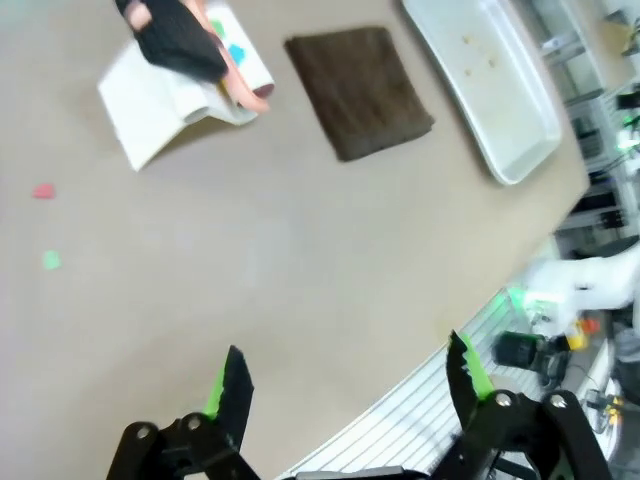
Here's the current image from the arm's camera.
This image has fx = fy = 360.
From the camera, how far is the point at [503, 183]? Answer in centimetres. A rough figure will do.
52 centimetres.

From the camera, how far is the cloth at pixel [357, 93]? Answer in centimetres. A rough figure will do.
41 centimetres.

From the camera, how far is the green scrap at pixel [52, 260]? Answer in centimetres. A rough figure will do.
26 centimetres.

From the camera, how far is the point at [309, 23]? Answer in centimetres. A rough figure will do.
39 centimetres.

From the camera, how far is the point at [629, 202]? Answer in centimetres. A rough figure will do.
153 centimetres.

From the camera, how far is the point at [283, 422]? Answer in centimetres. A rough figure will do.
36 centimetres.

